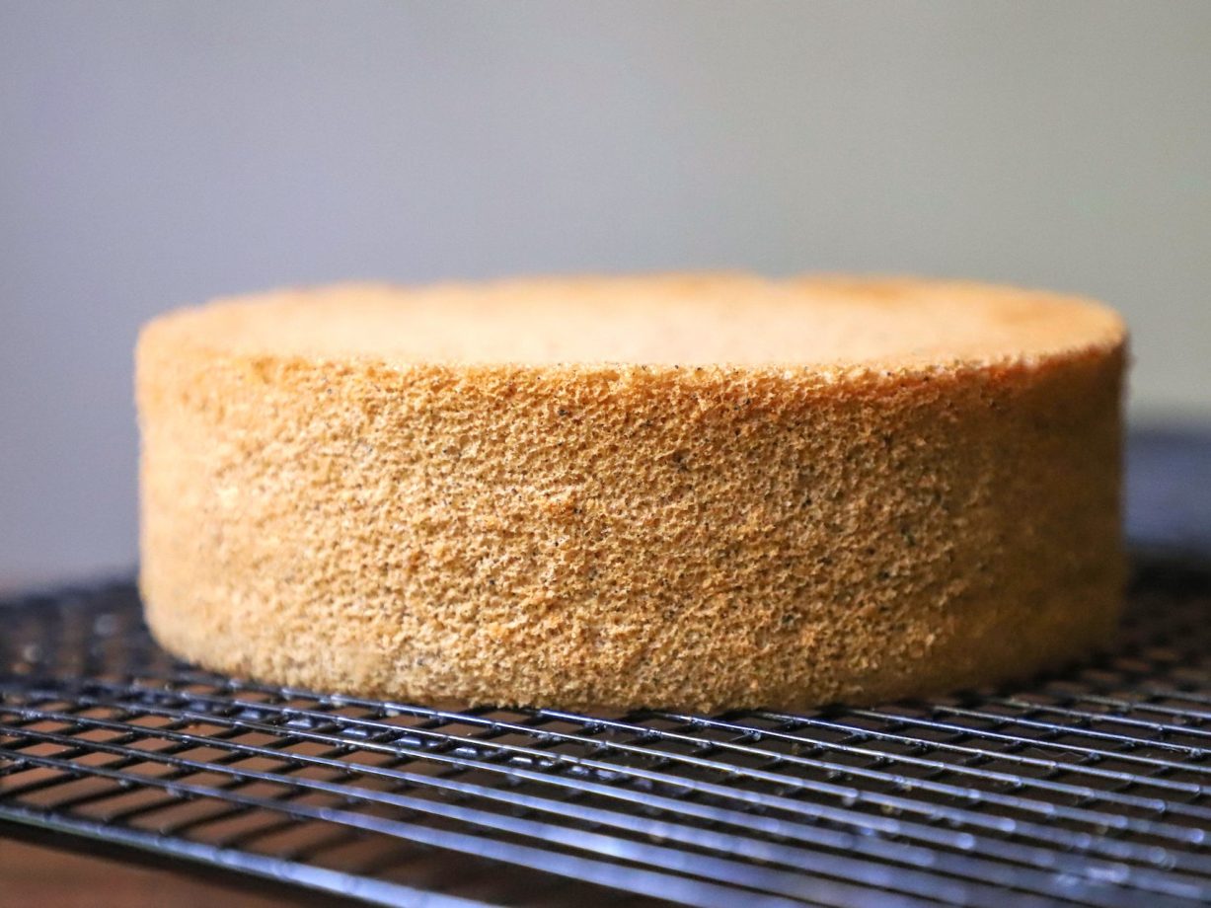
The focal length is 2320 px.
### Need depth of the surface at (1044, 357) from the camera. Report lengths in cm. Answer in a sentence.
That's 48.5 centimeters.

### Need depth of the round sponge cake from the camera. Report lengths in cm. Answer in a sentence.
That's 45.7 centimeters.

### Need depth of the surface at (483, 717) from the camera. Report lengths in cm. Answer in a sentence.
That's 46.3 centimeters.

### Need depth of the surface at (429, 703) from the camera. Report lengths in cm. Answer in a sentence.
That's 47.4 centimeters.

